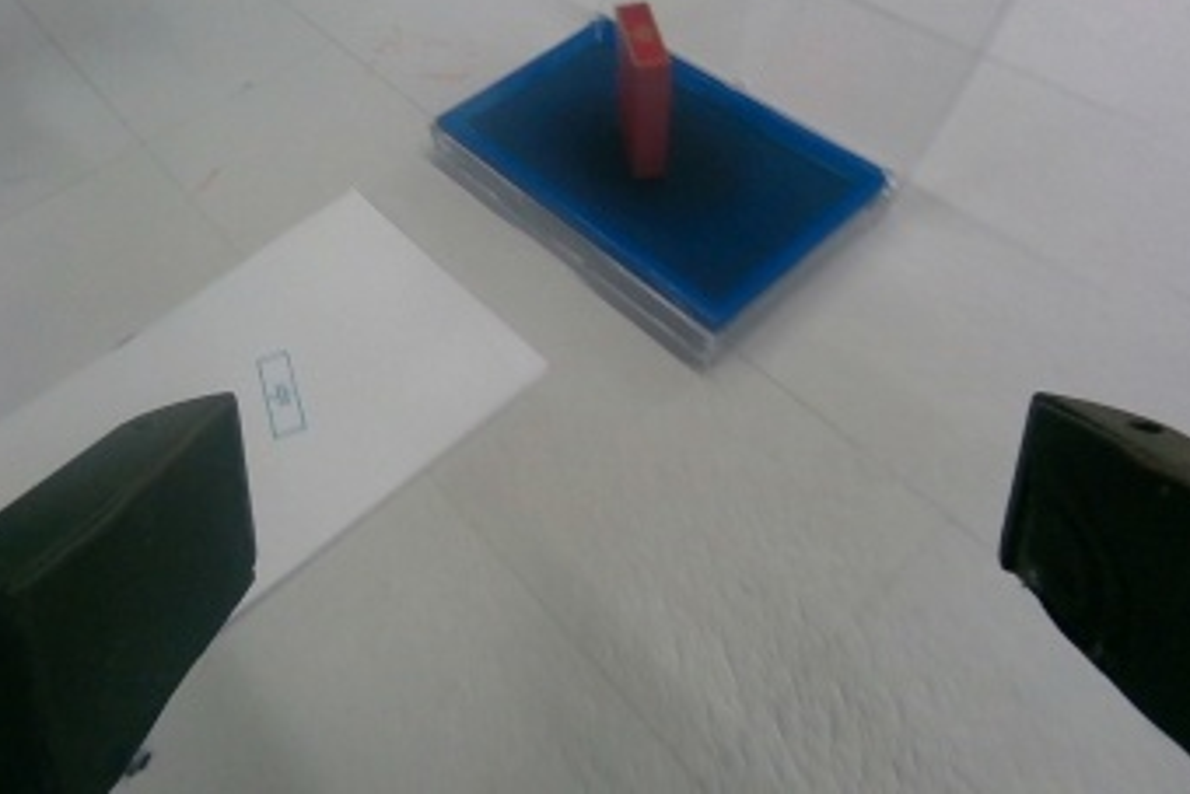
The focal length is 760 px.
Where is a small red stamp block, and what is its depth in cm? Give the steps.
Pixel: (642, 47)
Edges: (644, 5), (644, 176)
Span in the image = 176 - 5 = 171 px
Actual span: about 5.0 cm
Distance = focal length * actual span / span in the image = 760 * 5.0 / 171 = 22.2 cm
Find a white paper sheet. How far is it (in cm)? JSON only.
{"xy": [369, 365], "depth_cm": 23.4}
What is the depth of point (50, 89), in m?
0.330
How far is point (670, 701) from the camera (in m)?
0.175
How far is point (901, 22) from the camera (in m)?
0.305
